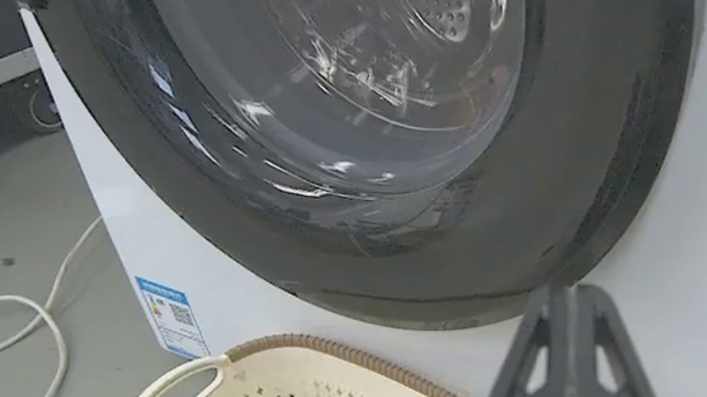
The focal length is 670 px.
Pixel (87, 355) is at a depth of 90.3 cm.
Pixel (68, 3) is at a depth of 55.7 cm.
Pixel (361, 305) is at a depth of 51.8 cm.
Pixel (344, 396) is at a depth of 64.5 cm.
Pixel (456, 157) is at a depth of 47.1 cm.
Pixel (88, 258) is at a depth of 108.5 cm.
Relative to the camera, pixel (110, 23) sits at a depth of 55.4 cm.
